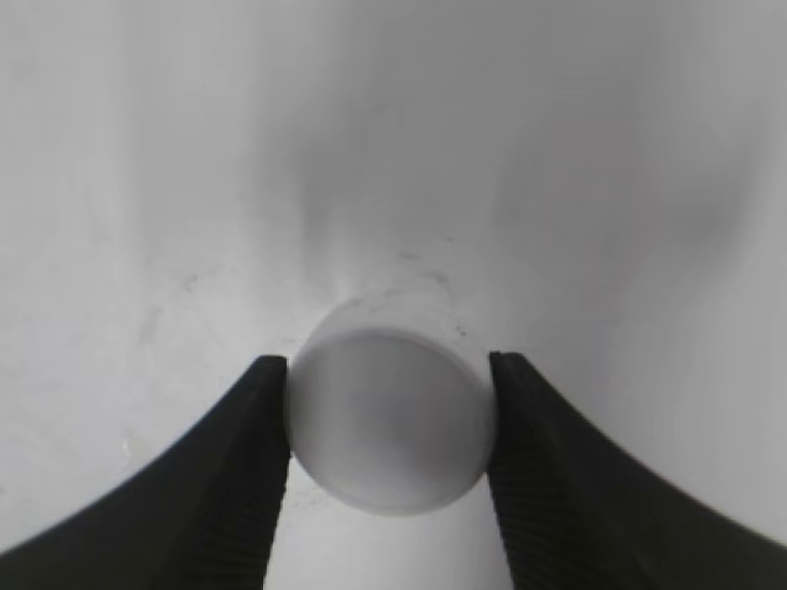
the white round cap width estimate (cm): 3.7
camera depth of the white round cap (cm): 10.4
